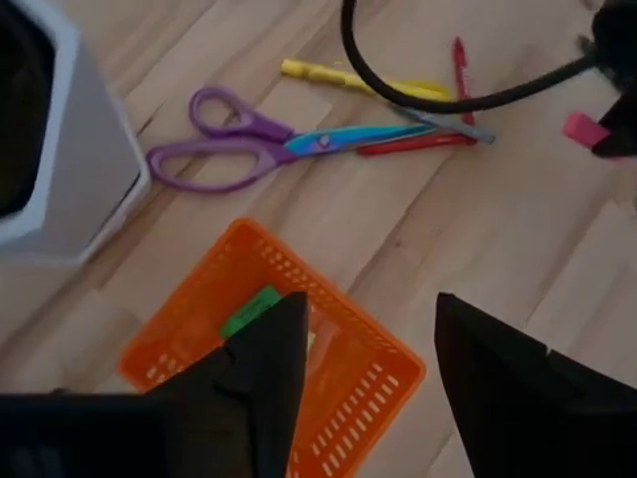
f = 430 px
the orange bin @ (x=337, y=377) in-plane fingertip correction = 1 cm to the left; 14 cm down
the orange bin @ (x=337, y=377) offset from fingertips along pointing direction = 16 cm
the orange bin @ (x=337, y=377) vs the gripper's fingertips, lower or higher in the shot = lower
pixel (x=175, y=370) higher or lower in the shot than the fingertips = lower
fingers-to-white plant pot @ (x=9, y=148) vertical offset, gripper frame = 3 cm up
